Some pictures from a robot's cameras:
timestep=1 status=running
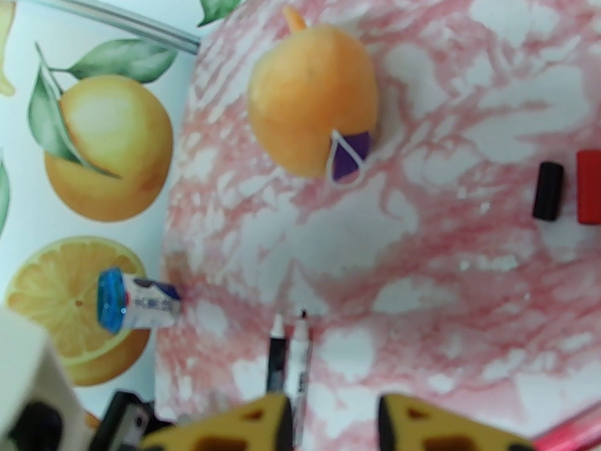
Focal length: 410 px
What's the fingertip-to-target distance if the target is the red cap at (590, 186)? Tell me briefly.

I'd put it at 163 millimetres.

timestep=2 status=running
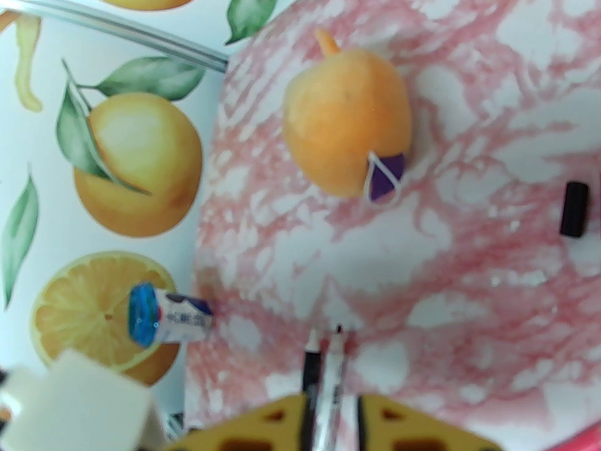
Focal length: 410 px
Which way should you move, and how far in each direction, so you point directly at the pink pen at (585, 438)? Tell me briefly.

The offset is 133 millimetres right and 96 millimetres down.

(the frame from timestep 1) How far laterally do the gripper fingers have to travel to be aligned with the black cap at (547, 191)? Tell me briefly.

109 millimetres right.

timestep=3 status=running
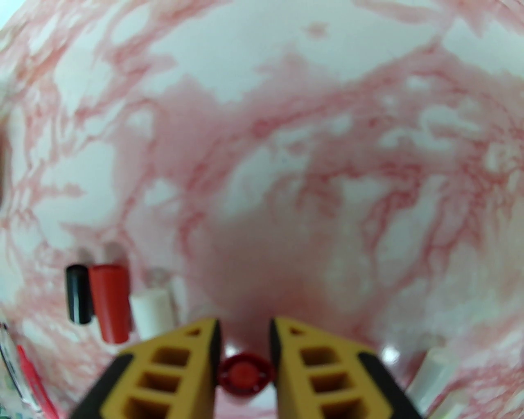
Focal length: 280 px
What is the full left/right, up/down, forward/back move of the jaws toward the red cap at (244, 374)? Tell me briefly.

3 millimetres left, 15 millimetres down and 11 millimetres back, gripper frame.

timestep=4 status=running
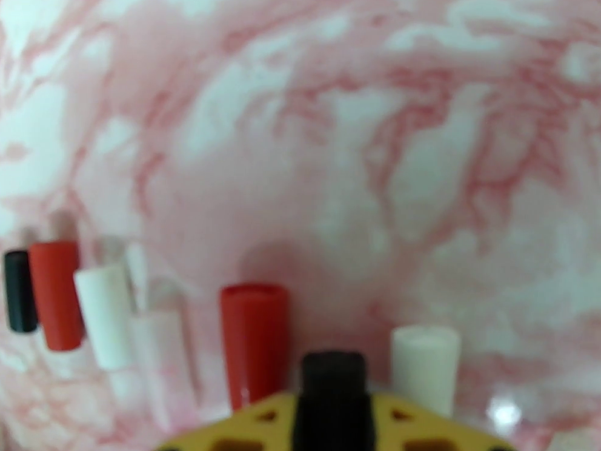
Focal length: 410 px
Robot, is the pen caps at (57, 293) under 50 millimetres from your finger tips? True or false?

false

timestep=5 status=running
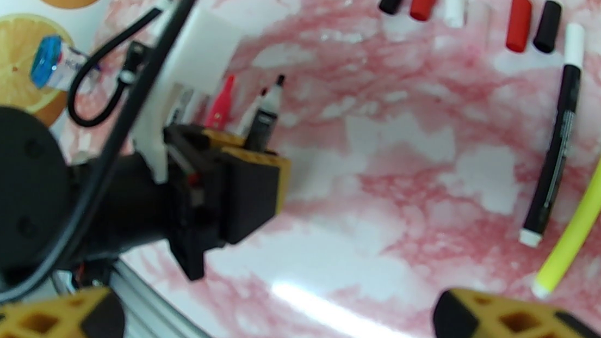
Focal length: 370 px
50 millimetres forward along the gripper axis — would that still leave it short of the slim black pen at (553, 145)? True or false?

true

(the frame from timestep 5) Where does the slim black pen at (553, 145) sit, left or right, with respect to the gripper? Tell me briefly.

The answer is right.

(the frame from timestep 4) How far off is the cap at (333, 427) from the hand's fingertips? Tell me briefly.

10 millimetres from the fingertips.

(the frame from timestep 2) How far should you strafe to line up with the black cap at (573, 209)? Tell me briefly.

It comes to 130 millimetres right.

